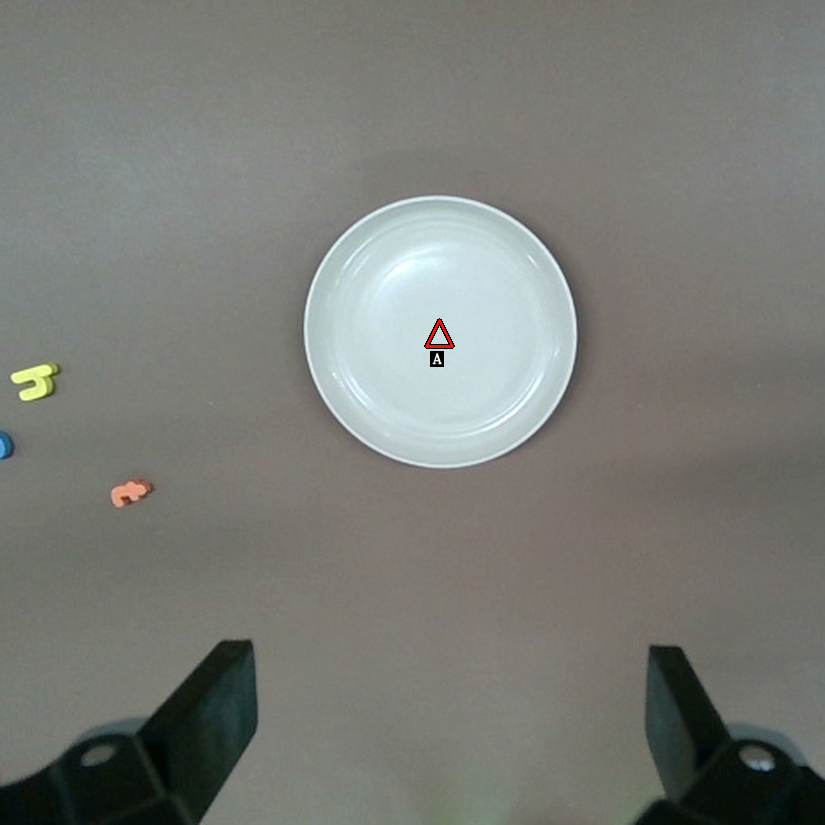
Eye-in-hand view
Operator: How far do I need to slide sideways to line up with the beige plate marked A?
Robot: Left by 3.3cm.
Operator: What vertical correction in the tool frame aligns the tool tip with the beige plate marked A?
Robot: Up by 8.2cm.
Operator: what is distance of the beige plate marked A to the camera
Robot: 50.5cm.
